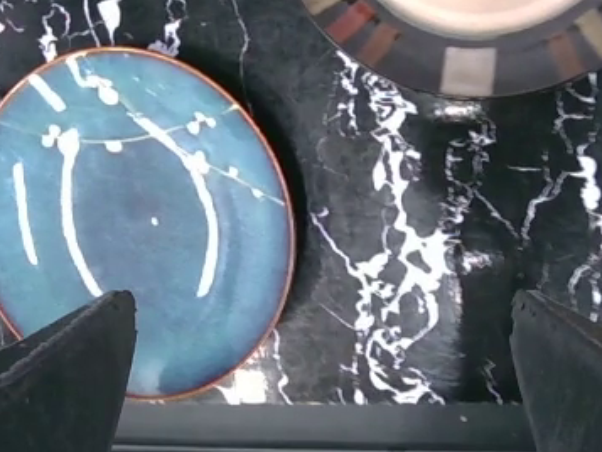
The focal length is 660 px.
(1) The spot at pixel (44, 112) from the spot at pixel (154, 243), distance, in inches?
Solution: 4.1 in
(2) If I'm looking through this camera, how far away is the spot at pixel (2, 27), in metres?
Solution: 0.427 m
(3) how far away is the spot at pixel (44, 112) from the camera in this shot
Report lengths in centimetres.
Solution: 40.6 cm
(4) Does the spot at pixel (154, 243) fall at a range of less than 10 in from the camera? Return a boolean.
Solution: False
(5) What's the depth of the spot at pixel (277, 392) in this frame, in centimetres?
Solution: 42.6 cm
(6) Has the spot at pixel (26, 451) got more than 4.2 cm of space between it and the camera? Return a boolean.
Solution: True
